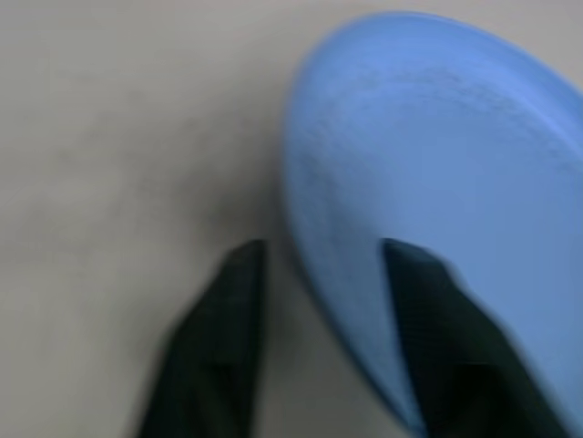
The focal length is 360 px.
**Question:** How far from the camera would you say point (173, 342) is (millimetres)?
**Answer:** approx. 68 mm

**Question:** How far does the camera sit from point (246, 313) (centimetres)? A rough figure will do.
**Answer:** approx. 7 cm

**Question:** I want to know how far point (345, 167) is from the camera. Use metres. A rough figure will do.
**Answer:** approx. 0.14 m

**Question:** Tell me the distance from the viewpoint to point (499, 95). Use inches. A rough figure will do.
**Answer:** approx. 8 in

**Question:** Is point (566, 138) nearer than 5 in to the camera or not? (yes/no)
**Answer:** no

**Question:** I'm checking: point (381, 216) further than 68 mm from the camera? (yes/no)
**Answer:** yes

